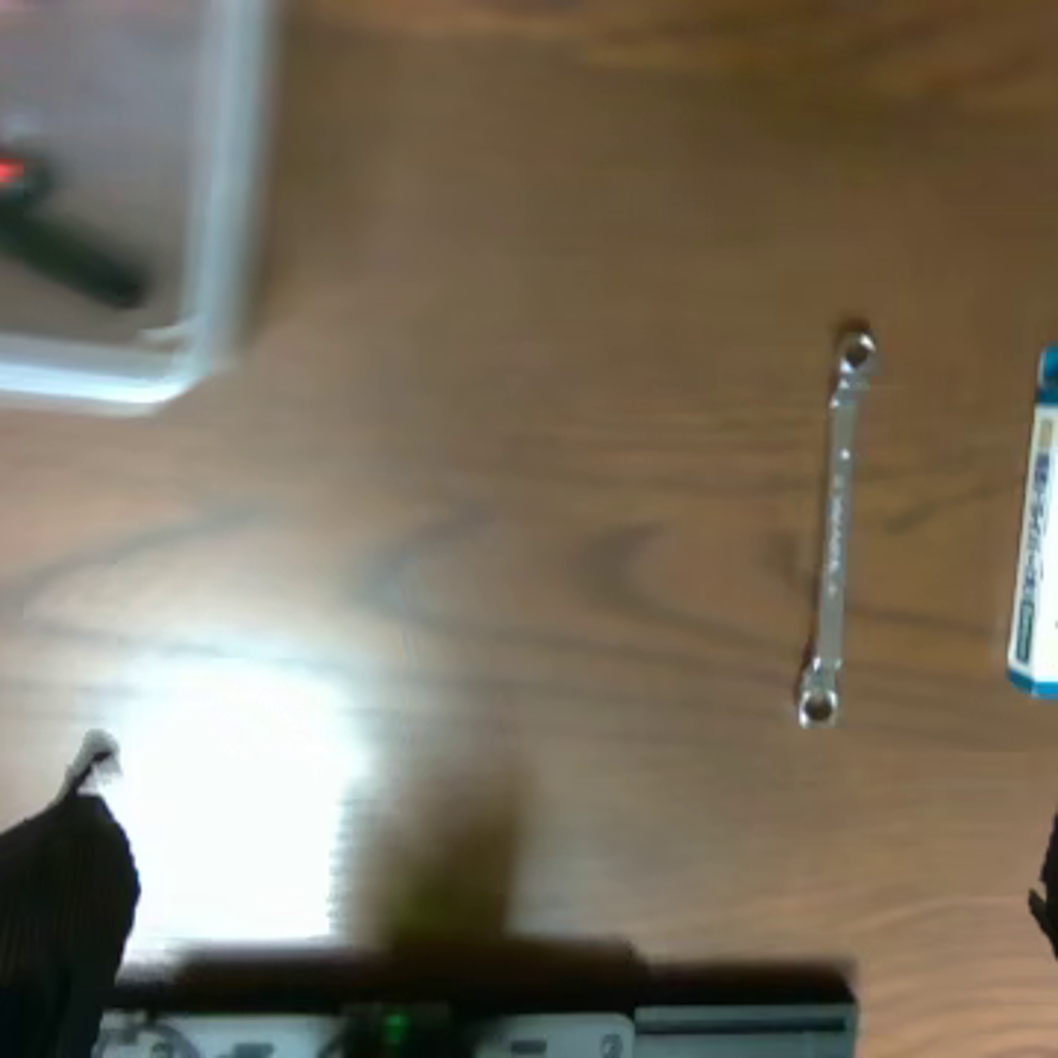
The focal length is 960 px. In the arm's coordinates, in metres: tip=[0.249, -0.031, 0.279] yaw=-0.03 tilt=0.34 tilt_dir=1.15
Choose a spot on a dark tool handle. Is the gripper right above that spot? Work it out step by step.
Dark tool handle: pixel (42, 245)
Going straight down, the gripper lands at: (483, 529)
Offset right in the image ≈ -0.161 m
Offset up in the image ≈ 0.107 m
Image right, in the arm's axes = (cos(yaw), sin(yaw)) = (cos(-0.03), sin(-0.03)) = (1.000, -0.030)
Image up, in the arm's axes = (-sin(yaw), cos(yaw)) = (0.030, 1.000)
Move = offset right × image right + offset up × image up = -0.161 × (1.000, -0.030) + 0.107 × (0.030, 1.000) = (-0.158, 0.112) m
Goal = tip + move = (0.249, -0.031) + (-0.158, 0.112) = (0.091, 0.081) m
Length of the move = √((-0.158)² + 0.112²) = 0.194 m
Lined up (within 0.02 m)? 0.194 ≥ 0.02, so no
